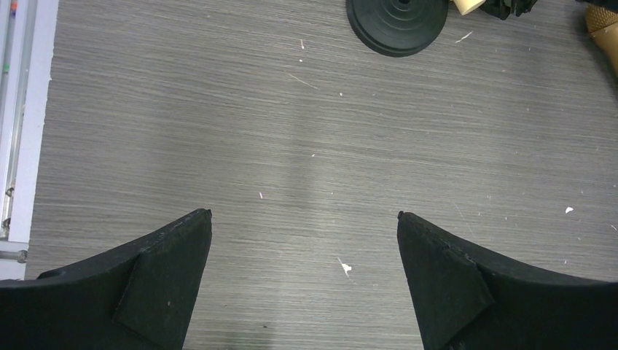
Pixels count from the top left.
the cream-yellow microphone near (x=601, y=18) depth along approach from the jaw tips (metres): 0.27
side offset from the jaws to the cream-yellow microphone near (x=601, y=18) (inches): right: 13
